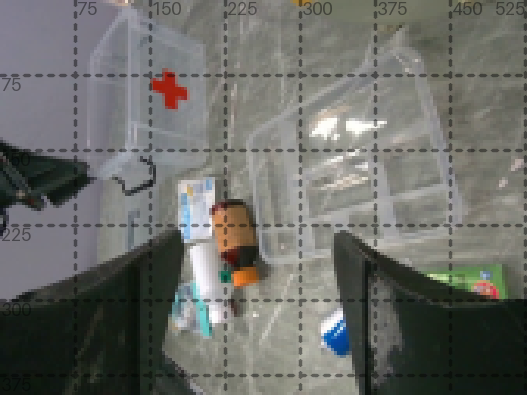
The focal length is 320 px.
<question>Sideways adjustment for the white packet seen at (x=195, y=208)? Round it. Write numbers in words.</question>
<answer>left ten centimetres</answer>
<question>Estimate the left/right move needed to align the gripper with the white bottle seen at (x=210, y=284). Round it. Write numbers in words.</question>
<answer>left seven centimetres</answer>
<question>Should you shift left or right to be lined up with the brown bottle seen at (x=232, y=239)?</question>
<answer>left</answer>
